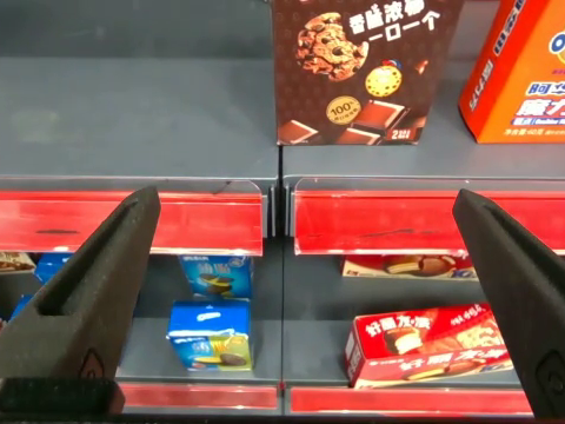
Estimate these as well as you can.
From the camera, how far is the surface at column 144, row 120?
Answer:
25.8 centimetres
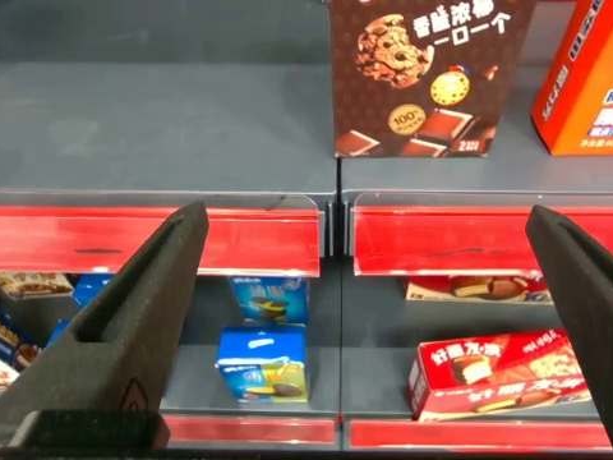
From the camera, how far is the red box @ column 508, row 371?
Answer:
43.3 centimetres
